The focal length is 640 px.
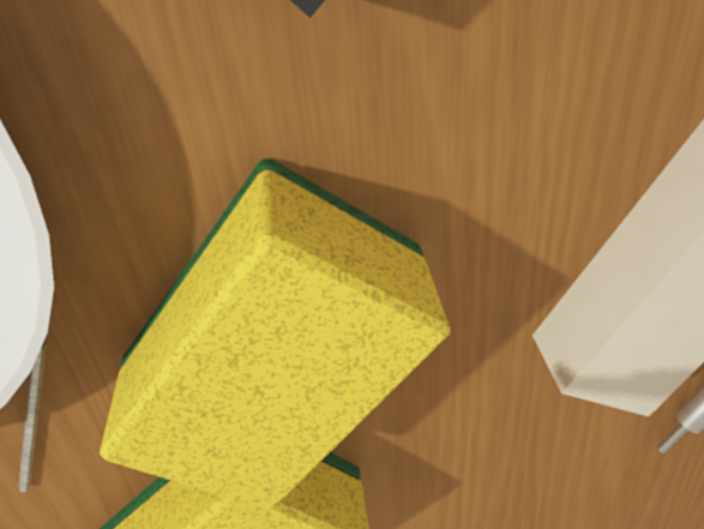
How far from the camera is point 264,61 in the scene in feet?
0.52

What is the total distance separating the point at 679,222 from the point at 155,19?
0.487ft

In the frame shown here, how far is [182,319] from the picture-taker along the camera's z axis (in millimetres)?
167

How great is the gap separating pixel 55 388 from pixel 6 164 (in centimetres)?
9.9

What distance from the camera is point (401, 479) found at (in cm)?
26.7

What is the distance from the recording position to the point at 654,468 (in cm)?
28.5

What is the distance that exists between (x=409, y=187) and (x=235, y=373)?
2.81 inches

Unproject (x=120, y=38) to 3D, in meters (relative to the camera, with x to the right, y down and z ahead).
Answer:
(-0.055, -0.053, 0.151)

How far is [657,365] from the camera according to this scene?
0.662 ft

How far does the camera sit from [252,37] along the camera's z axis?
155 mm

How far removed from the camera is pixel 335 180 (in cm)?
18.0

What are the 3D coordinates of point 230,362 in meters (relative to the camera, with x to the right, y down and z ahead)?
(-0.031, 0.025, 0.161)

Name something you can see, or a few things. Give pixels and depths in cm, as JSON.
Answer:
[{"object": "sponge", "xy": [272, 342], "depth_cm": 15.9}, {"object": "block", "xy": [656, 281], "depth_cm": 18.2}]

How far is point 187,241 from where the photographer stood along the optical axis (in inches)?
7.35
